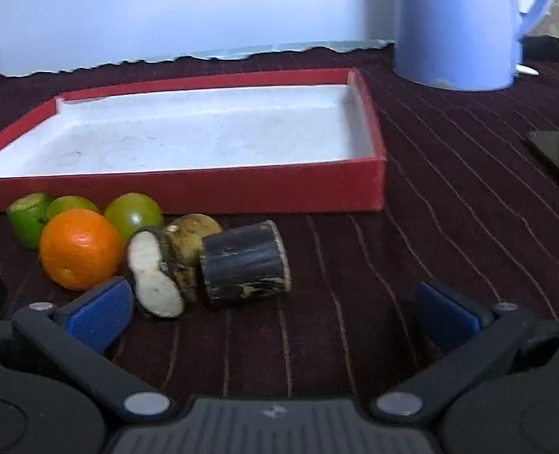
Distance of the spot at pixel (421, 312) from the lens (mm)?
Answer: 128 millimetres
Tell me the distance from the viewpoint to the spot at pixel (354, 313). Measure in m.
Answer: 0.18 metres
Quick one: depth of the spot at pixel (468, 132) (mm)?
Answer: 324 millimetres
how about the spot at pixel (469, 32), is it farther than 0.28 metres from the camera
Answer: yes
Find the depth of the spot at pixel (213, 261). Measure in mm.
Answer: 177 millimetres
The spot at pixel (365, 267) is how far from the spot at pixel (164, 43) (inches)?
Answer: 37 inches
